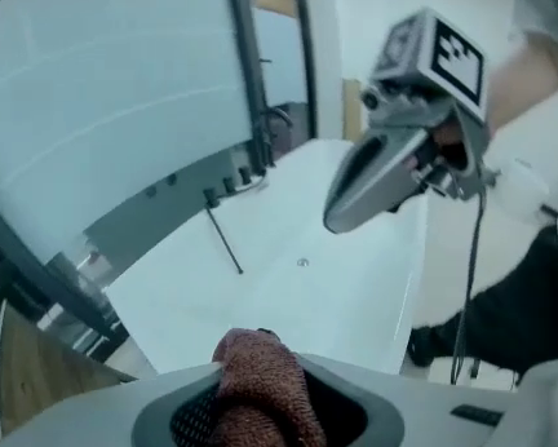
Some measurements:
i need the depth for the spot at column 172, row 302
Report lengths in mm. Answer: Depth: 435 mm.
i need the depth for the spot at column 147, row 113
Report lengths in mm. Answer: Depth: 822 mm.
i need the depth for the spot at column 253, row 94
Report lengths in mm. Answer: Depth: 1296 mm.
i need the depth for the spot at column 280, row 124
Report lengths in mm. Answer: Depth: 1678 mm.
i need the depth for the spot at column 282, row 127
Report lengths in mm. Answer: Depth: 1702 mm.
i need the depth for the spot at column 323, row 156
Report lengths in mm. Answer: Depth: 1162 mm.
